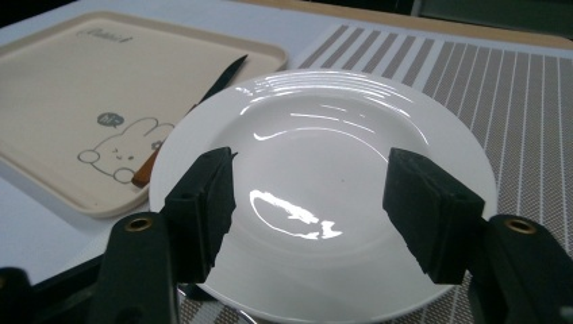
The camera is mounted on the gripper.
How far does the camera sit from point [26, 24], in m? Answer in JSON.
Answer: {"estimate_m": 0.482}
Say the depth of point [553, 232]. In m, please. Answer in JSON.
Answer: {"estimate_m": 0.184}
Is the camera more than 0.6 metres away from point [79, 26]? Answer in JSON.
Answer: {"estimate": false}
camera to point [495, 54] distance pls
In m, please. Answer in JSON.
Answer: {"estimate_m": 0.323}
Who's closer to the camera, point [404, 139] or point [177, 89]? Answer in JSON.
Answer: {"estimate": "point [404, 139]"}
